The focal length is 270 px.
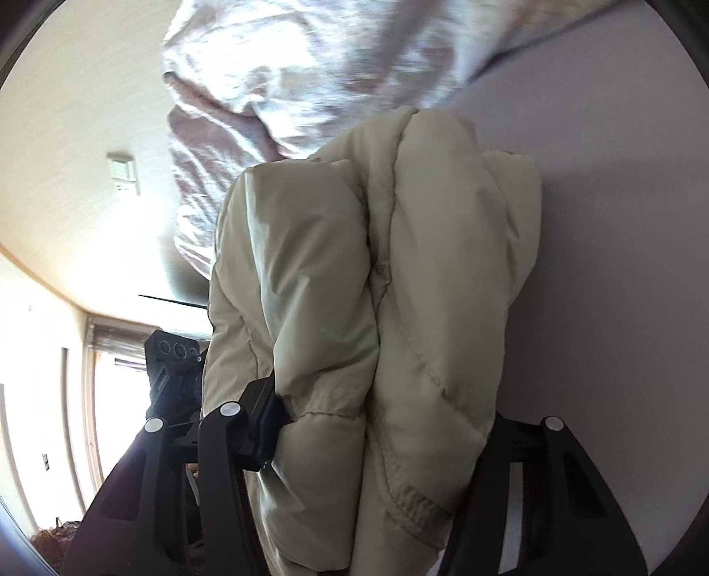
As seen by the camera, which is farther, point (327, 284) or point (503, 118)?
point (503, 118)

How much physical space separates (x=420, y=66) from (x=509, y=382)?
0.262 m

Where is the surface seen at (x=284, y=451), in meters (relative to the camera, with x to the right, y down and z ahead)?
(-0.023, 0.056, 0.079)

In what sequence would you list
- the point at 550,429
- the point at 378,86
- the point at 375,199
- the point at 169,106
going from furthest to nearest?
the point at 169,106 → the point at 378,86 → the point at 375,199 → the point at 550,429

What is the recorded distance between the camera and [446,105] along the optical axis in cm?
19.3

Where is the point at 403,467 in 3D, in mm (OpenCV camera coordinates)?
(15, 53, 67)

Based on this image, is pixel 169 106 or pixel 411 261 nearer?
pixel 411 261

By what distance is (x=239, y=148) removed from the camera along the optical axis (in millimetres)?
332

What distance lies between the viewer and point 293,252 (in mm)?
87

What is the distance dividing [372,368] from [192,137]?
1.442ft

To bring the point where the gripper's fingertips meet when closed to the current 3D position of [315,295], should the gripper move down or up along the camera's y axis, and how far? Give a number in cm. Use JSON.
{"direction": "up", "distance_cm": 3.4}

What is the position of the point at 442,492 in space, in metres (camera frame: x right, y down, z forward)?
(0.026, 0.059, 0.060)

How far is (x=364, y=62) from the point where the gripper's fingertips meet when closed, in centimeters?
24.5

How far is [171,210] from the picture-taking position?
653mm

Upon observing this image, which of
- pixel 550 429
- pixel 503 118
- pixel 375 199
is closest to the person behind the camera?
pixel 550 429

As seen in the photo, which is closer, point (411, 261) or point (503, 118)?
point (411, 261)

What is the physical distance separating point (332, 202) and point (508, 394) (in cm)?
13.1

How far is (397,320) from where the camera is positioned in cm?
8.4

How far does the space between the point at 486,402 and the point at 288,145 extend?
13.14 inches

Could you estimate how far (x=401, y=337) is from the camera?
81 mm

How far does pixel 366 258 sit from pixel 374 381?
42 millimetres

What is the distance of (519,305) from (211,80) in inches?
15.69

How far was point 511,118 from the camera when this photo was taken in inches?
5.43

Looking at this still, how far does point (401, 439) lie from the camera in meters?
0.070

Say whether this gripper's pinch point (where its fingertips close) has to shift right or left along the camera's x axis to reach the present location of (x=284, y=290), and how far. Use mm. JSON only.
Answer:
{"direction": "left", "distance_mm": 24}

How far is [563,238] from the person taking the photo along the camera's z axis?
10.8cm

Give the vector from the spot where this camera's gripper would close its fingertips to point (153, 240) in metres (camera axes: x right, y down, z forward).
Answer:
(-0.724, -0.209, 0.651)
